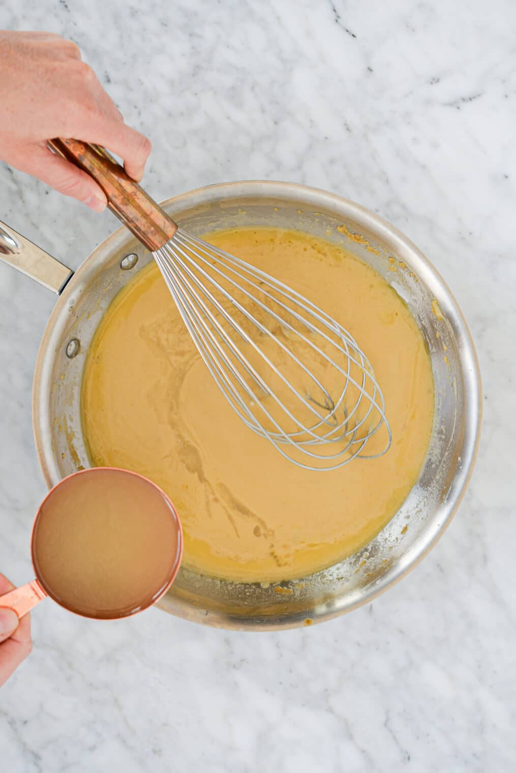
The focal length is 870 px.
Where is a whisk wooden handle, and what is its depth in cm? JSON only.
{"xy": [120, 192], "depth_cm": 43.9}
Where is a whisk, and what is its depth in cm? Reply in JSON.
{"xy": [255, 334], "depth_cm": 54.6}
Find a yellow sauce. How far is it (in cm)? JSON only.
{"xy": [230, 457], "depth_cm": 53.7}
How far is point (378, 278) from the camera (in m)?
0.549
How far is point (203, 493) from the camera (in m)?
0.538
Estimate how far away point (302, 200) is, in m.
0.508
